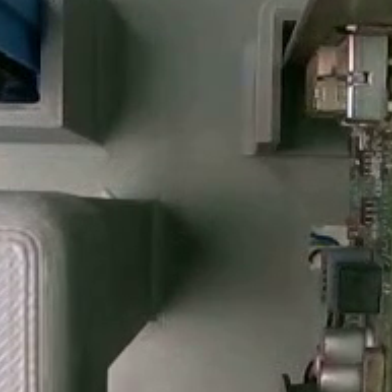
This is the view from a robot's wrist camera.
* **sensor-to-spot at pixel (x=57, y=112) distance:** 0.17 m.
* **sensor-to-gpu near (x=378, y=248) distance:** 0.13 m.
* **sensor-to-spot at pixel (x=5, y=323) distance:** 0.06 m.
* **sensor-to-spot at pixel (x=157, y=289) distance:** 0.20 m.
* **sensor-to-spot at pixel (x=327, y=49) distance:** 0.14 m.
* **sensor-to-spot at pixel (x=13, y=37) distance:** 0.15 m.
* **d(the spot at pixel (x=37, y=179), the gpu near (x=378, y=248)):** 0.10 m.
